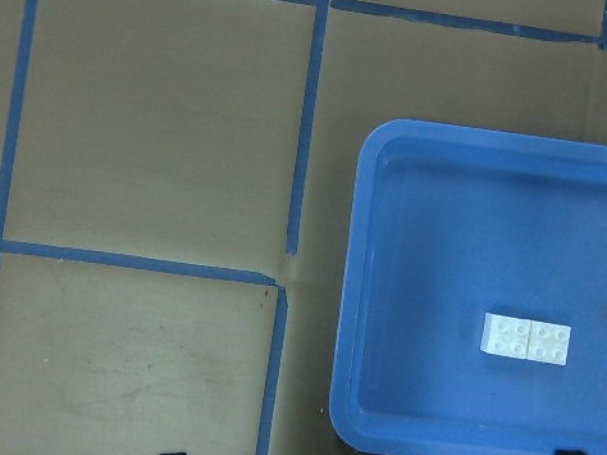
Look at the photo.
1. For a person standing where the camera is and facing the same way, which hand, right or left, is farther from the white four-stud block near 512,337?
Left
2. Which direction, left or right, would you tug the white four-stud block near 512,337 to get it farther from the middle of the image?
Right
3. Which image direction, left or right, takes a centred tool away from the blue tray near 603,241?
Left
